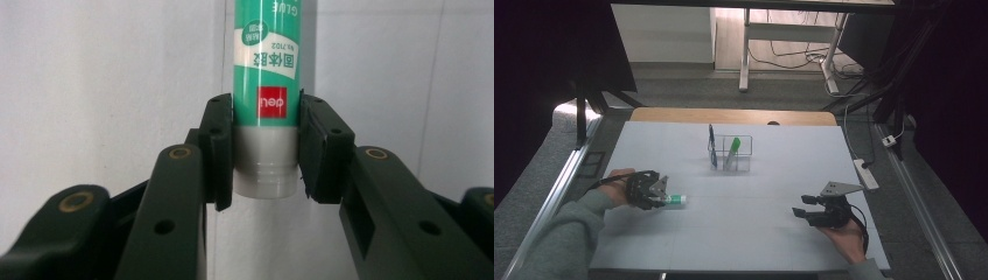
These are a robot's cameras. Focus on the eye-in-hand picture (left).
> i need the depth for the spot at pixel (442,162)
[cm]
about 10.9 centimeters
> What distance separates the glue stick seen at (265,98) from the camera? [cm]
about 9.1 centimeters
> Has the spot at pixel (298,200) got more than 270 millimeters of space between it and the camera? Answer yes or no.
no
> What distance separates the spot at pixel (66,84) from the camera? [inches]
about 5.6 inches
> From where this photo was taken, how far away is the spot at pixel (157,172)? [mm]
about 67 millimeters
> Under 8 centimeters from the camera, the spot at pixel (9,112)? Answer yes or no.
no
